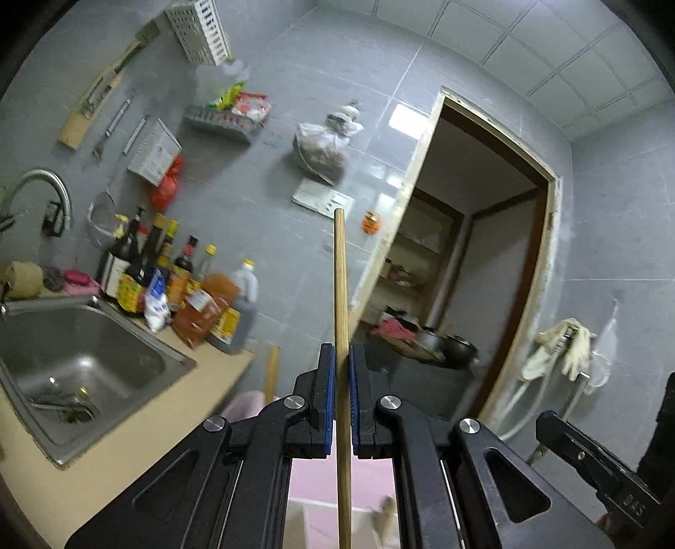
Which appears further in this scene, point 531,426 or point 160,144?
point 531,426

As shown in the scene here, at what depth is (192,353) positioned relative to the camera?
0.53 meters

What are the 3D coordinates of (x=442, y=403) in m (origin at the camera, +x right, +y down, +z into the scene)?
(0.557, 0.635, 1.216)

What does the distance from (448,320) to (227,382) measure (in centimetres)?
168.4

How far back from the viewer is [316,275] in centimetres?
75.7

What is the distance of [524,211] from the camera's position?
4.240 feet

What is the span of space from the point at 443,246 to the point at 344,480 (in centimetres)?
228.8

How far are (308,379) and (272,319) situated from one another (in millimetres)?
675

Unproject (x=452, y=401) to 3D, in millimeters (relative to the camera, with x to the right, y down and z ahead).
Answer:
(630, 643, 1233)

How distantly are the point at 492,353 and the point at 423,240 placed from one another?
1.24 metres

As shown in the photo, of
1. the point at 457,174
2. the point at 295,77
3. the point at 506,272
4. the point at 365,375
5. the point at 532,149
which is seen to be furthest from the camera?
the point at 457,174

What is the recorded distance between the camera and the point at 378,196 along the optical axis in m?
0.78

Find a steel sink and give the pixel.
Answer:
(76,359)

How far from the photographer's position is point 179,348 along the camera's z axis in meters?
0.51

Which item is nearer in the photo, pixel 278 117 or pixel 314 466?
pixel 314 466

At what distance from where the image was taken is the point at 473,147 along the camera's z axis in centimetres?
131.5

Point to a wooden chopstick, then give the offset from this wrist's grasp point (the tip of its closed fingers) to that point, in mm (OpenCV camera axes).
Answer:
[341, 287], offset (1, -34, 9)

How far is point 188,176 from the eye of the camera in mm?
704

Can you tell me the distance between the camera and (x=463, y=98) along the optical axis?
818 millimetres
